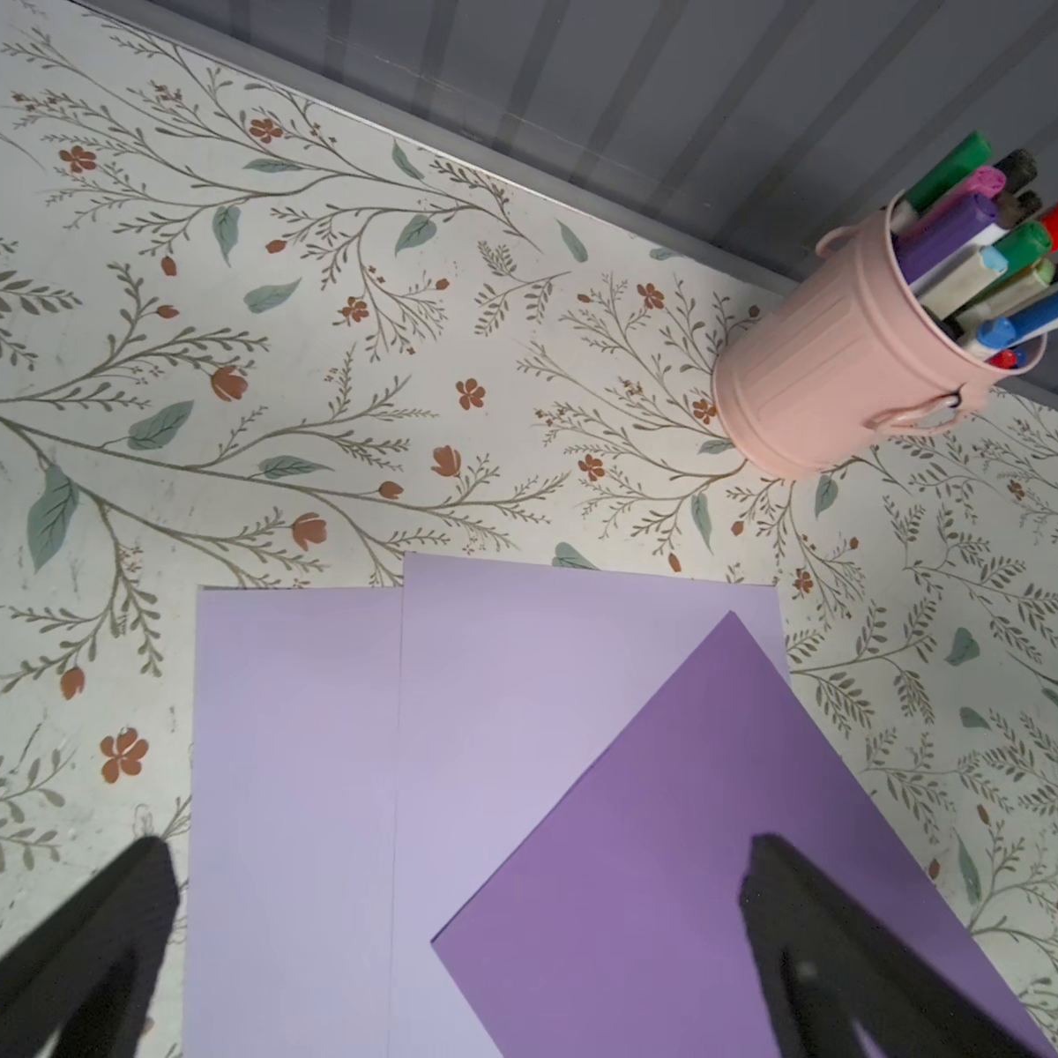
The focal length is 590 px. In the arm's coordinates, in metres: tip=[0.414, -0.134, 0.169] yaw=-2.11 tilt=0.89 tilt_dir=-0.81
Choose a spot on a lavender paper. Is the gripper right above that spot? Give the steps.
Lavender paper: pixel (294, 779)
Going straight down, the gripper lands at: (329, 810)
Offset right in the image: about -0.013 m
Offset up in the image: about 0.011 m
Image right, in the arm's axes = (cos(yaw), sin(yaw)) = (cos(-2.11), sin(-2.11)) = (-0.513, -0.858)
Image up, in the arm's axes = (-sin(yaw), cos(yaw)) = (0.858, -0.513)
Move = offset right * image right + offset up * image up = -0.013 * (-0.513, -0.858) + 0.011 * (0.858, -0.513) = (0.016, 0.006) m
Goal = tip + move = (0.414, -0.134) + (0.016, 0.006) = (0.430, -0.128) m
Length of the move = sqrt(0.016^2 + 0.006^2) = 0.017 m
Lined up (within 0.02 m)? 0.017 < 0.02, so yes
